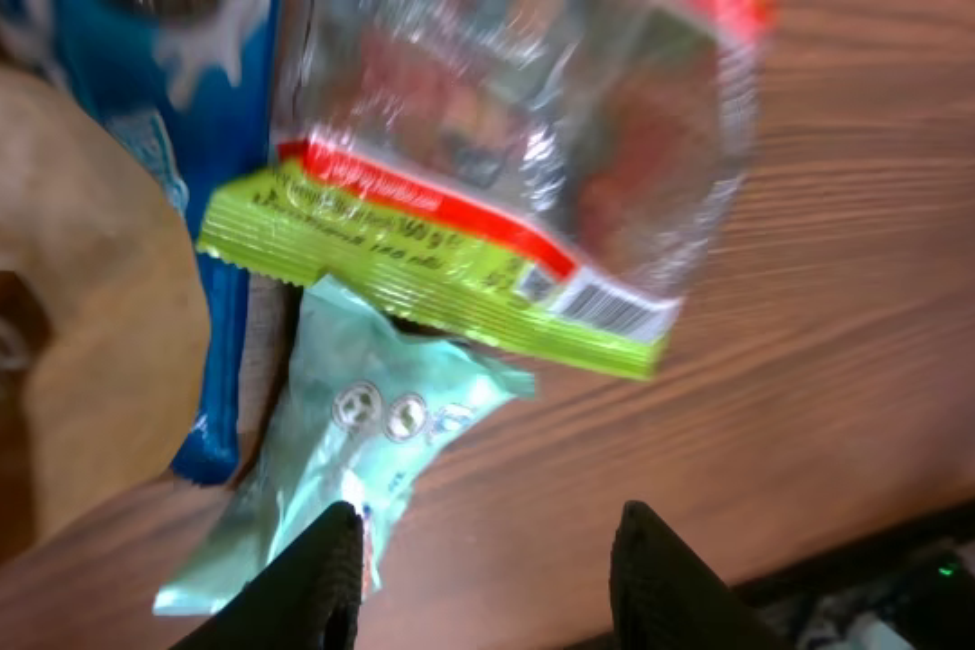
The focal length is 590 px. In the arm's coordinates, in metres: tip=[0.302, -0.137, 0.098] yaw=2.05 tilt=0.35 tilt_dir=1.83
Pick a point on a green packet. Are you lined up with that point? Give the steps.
Green packet: at (390, 390)
Spot straight below the gripper: (383, 320)
Offset right in the image ≈ -0.001 m
Offset up in the image ≈ -0.019 m
Image right, in the arm's axes = (cos(yaw), sin(yaw)) = (cos(2.05), sin(2.05)) = (-0.461, 0.887)
Image up, in the arm's axes = (-sin(yaw), cos(yaw)) = (-0.887, -0.461)
Move = offset right · image right + offset up · image up = -0.001 · (-0.461, 0.887) + (-0.019) · (-0.887, -0.461) = (0.017, 0.008) m
Goal = tip + move = (0.302, -0.137) + (0.017, 0.008) = (0.319, -0.129) m
Distance to move = √(0.017² + 0.008²) = 0.019 m
Lined up (within 0.02 m)? 0.019 < 0.02, so yes
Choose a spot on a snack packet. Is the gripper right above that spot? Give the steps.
Snack packet: at (510, 134)
Spot straight below the gripper: (383, 320)
Offset right in the image ≈ 0.033 m
Offset up in the image ≈ 0.046 m
Image right, in the arm's axes = (cos(yaw), sin(yaw)) = (cos(2.05), sin(2.05)) = (-0.461, 0.887)
Image up, in the arm's axes = (-sin(yaw), cos(yaw)) = (-0.887, -0.461)
Move = offset right · image right + offset up · image up = 0.033 · (-0.461, 0.887) + 0.046 · (-0.887, -0.461) = (-0.056, 0.008) m
Goal = tip + move = (0.302, -0.137) + (-0.056, 0.008) = (0.246, -0.129) m
Distance to move = √((-0.056)² + 0.008²) = 0.057 m
Lined up (within 0.02 m)? 0.057 ≥ 0.02, so no
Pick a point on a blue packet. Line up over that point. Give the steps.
Blue packet: at (161, 62)
Spot straight below the gripper: (383, 320)
Offset right in the image ≈ -0.037 m
Offset up in the image ≈ 0.065 m
Image right, in the arm's axes = (cos(yaw), sin(yaw)) = (cos(2.05), sin(2.05)) = (-0.461, 0.887)
Image up, in the arm's axes = (-sin(yaw), cos(yaw)) = (-0.887, -0.461)
Move = offset right · image right + offset up · image up = -0.037 · (-0.461, 0.887) + 0.065 · (-0.887, -0.461) = (-0.041, -0.063) m
Goal = tip + move = (0.302, -0.137) + (-0.041, -0.063) = (0.261, -0.200) m
Distance to move = √((-0.041)² + (-0.063)²) = 0.075 m
Lined up before moving (within 0.02 m)? 0.075 ≥ 0.02, so no
